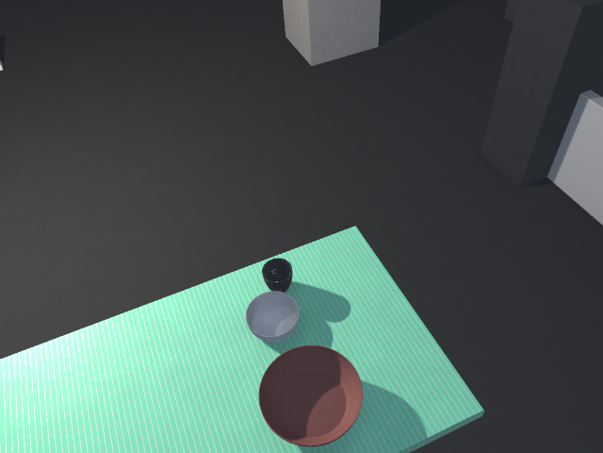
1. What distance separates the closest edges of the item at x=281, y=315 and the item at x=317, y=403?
5.0 cm
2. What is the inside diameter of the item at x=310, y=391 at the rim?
19.6 cm
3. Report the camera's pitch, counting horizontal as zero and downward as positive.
48°
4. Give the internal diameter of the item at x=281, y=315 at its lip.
11.4 cm
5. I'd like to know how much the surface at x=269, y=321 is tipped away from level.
0°
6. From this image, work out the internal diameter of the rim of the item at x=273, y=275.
6.6 cm
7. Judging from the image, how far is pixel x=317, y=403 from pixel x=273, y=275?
32.7 cm
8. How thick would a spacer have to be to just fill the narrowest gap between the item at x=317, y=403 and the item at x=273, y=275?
16.1 cm
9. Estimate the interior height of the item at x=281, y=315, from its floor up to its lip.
3.5 cm
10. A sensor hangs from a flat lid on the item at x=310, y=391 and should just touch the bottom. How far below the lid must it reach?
4.7 cm
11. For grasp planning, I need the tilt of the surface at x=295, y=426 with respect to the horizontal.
1°
